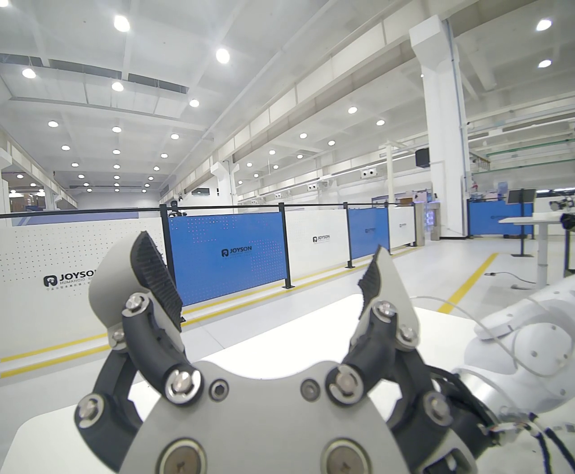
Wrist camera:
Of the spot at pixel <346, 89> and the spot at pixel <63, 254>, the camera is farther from the spot at pixel <346, 89>.
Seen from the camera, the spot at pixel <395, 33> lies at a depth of 4.45 meters.
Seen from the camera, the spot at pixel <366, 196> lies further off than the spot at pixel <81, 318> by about 5.81 meters.
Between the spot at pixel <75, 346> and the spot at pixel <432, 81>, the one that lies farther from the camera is the spot at pixel <432, 81>.
